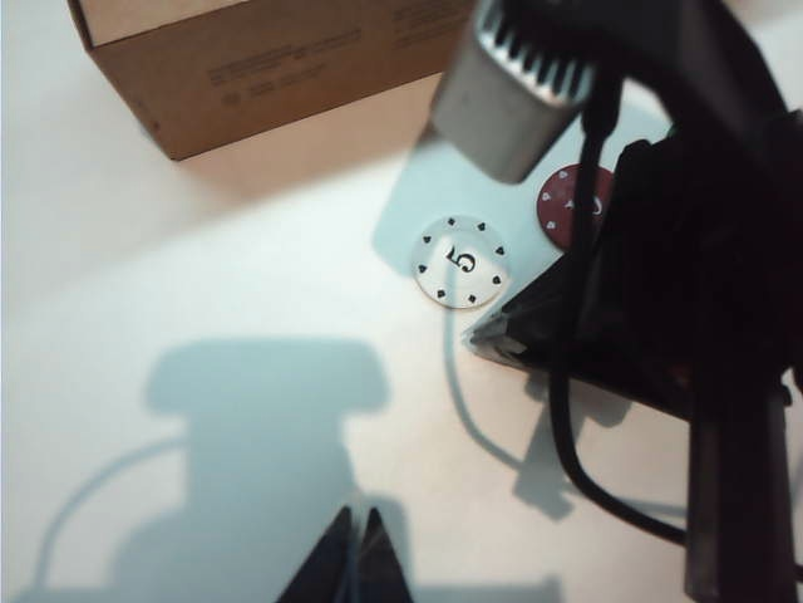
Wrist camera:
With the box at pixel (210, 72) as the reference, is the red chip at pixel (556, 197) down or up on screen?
Down
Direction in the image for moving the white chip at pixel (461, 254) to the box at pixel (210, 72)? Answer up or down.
Up
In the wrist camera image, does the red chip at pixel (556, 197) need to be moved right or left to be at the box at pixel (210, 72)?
Left
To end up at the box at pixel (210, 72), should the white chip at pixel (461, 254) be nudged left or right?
Left
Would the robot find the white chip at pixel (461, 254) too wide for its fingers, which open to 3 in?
No
